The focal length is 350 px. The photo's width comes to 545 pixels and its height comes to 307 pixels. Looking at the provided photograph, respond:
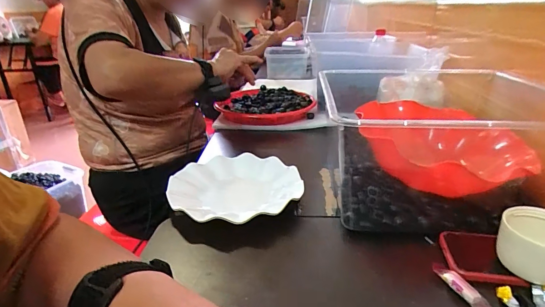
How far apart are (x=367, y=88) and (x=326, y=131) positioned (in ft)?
0.462

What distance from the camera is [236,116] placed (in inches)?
29.61

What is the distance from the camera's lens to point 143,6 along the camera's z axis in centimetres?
76.5

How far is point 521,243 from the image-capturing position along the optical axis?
1.066 feet

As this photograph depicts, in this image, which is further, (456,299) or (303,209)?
(303,209)

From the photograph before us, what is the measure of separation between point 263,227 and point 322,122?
1.301 ft

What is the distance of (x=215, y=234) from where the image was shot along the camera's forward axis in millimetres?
407

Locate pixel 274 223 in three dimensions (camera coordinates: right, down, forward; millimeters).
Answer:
(2, 84, 414)

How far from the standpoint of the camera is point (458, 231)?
40.2 cm

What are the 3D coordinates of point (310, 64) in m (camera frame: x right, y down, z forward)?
(0.144, -0.340, 1.323)

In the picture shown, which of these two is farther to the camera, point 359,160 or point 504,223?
point 359,160

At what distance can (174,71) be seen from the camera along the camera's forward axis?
62.8cm

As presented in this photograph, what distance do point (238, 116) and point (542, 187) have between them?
536 millimetres

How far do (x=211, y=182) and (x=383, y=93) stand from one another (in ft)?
1.416

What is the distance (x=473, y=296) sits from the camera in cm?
31.2

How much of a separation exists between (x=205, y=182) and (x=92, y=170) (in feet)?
1.388

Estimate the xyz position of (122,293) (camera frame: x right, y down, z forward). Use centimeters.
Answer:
(-9.2, 8.6, 21.3)

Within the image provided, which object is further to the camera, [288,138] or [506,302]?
[288,138]

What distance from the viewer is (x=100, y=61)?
22.26 inches

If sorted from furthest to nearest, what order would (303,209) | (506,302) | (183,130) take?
(183,130) → (303,209) → (506,302)

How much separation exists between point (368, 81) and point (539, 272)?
488mm

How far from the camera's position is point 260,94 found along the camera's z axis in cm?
87.6

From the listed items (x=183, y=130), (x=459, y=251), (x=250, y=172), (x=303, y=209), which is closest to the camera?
(x=459, y=251)
